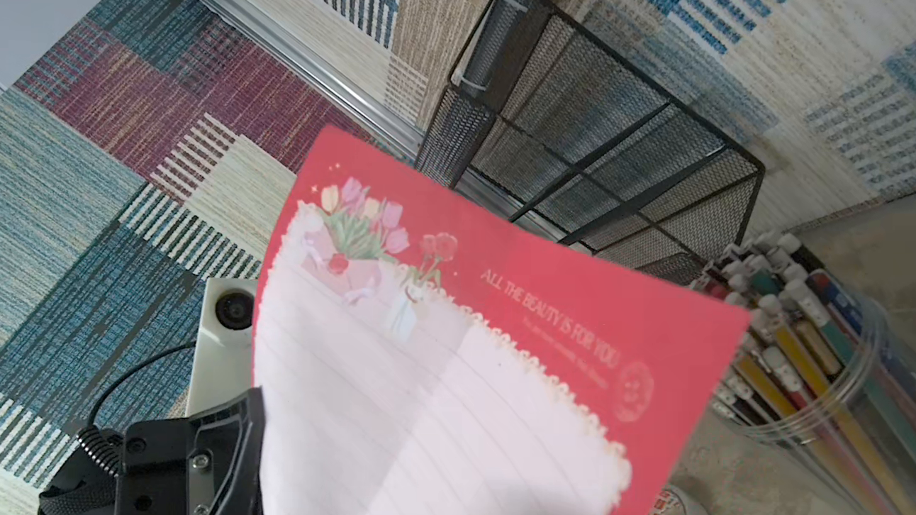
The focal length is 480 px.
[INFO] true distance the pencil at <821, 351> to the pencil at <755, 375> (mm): 25
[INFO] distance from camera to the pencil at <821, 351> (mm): 193
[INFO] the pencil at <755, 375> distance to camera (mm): 200
